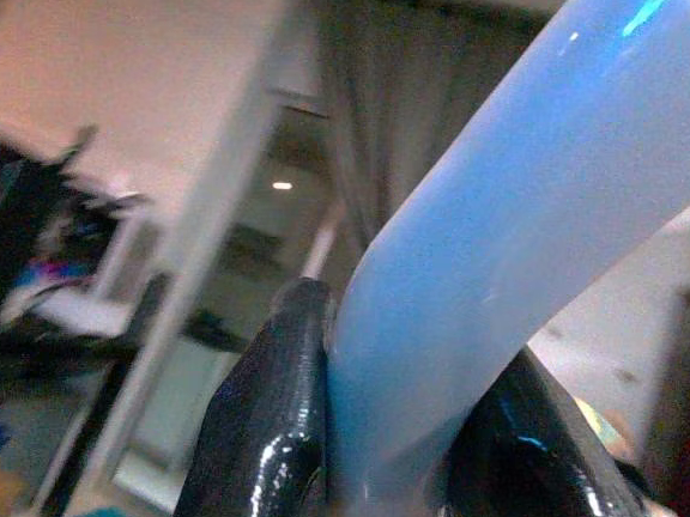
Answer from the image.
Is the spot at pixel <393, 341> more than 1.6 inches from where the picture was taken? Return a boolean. true
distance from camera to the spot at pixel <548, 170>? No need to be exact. 2 inches
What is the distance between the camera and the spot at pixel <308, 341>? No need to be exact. 3 inches
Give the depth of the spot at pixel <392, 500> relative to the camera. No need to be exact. 3 inches
